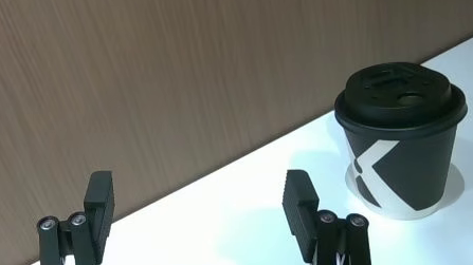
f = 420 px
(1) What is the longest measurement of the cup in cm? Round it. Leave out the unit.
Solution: 12
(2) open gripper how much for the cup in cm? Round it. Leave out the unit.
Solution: 8
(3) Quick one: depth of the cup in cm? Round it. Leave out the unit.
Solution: 30
